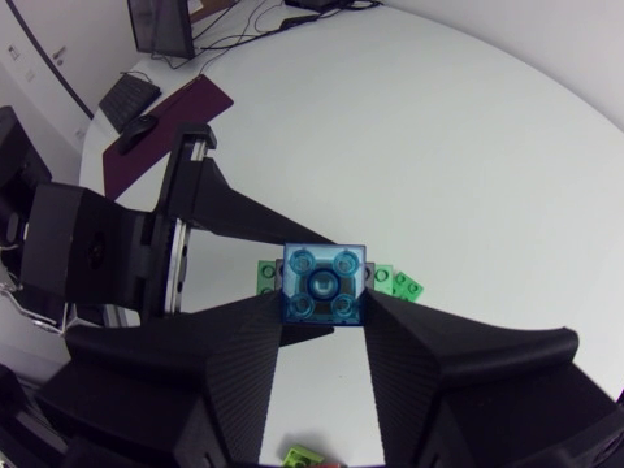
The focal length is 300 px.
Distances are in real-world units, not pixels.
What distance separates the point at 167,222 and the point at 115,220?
30mm

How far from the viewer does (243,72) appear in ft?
2.01

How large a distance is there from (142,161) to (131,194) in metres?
0.09

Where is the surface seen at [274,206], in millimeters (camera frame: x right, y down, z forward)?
(-50, -37, 397)

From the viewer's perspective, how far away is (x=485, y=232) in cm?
30.3

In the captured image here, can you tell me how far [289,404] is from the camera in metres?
0.27

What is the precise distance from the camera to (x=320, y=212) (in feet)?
1.23

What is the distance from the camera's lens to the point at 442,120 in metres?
0.40

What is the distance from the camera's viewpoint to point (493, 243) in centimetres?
29.4

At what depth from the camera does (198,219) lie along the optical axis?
134 mm

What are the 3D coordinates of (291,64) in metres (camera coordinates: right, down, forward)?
(-0.048, -0.370, 0.573)

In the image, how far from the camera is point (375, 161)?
0.39 m

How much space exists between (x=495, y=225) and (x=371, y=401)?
241mm

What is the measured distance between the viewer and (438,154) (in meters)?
0.37

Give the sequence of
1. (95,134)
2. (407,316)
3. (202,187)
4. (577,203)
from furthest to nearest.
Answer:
(95,134)
(577,203)
(202,187)
(407,316)

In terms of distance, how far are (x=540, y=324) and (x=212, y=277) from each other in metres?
0.40

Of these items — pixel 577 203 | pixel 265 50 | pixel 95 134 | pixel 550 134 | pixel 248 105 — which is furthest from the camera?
pixel 95 134

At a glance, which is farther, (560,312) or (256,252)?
(256,252)

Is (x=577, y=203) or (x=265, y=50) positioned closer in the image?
(x=577, y=203)

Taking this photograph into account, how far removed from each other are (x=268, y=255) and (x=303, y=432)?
21.2 cm

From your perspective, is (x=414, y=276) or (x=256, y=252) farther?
(x=256, y=252)

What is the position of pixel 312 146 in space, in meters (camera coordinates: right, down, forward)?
(0.000, -0.131, 0.431)

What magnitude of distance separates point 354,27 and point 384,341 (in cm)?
76.0
